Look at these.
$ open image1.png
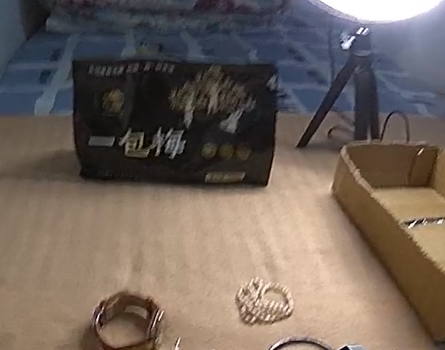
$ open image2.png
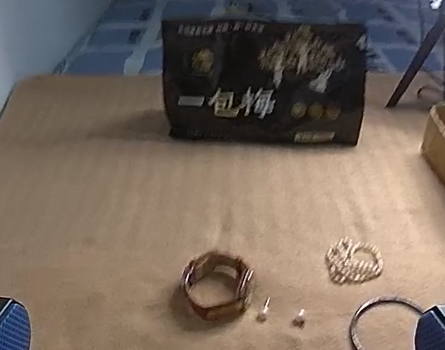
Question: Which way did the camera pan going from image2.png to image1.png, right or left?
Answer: right

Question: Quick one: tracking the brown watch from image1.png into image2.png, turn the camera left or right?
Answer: right

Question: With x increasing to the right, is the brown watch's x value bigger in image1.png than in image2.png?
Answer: no

